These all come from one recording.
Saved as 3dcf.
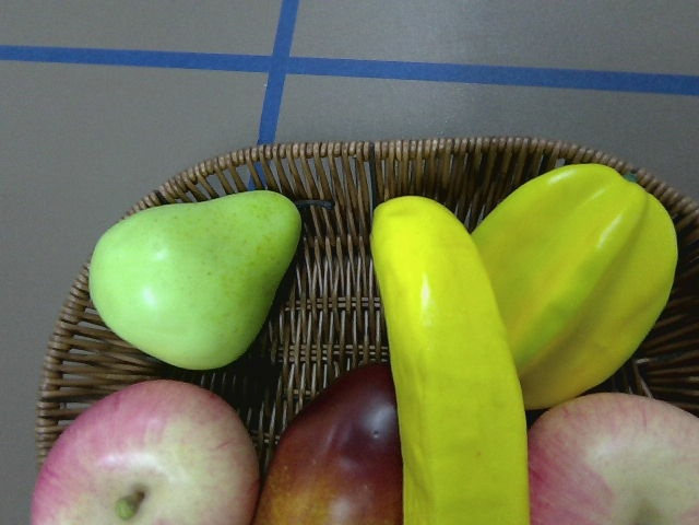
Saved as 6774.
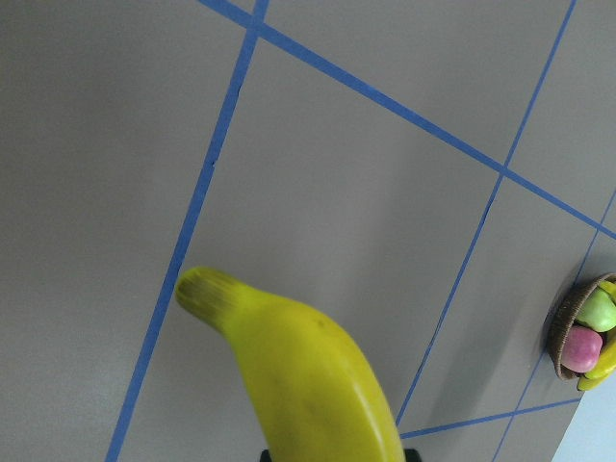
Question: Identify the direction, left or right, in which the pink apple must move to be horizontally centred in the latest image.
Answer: left

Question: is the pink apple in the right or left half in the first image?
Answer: left

